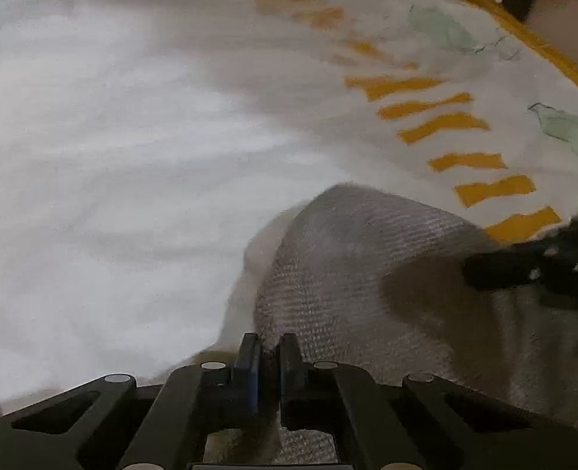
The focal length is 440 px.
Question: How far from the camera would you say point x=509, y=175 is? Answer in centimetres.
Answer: approx. 28.3 centimetres

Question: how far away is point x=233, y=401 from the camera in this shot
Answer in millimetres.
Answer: approx. 98 millimetres

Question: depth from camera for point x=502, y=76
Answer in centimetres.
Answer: approx. 43.5 centimetres

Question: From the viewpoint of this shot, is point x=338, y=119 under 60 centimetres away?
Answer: yes

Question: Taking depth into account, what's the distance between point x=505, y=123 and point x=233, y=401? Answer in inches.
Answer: approx. 13.7 inches

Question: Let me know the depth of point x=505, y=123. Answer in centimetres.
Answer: approx. 34.4 centimetres

